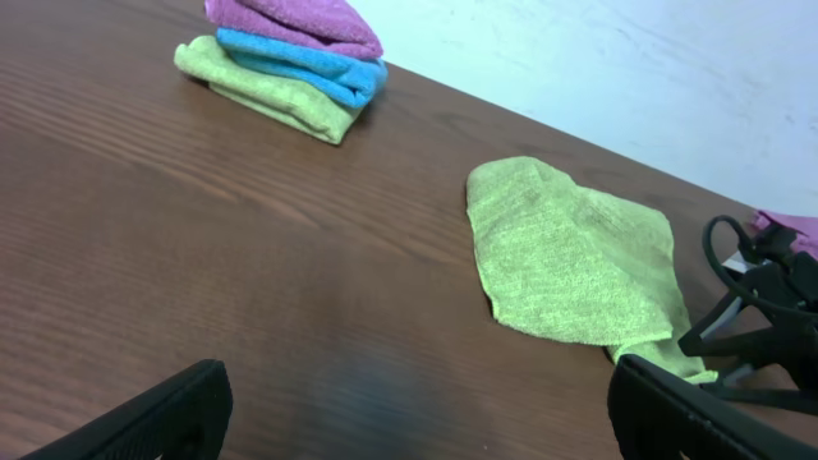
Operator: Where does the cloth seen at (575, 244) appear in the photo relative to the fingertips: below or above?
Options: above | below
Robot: above
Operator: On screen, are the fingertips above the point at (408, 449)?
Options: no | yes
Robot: yes
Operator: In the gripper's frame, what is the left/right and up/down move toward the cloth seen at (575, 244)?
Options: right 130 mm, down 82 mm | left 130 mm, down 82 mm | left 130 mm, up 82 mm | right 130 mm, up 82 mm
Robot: right 130 mm, down 82 mm
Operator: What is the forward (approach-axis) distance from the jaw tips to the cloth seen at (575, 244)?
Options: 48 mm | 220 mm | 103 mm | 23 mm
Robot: 220 mm
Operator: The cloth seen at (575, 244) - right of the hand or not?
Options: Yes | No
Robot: Yes
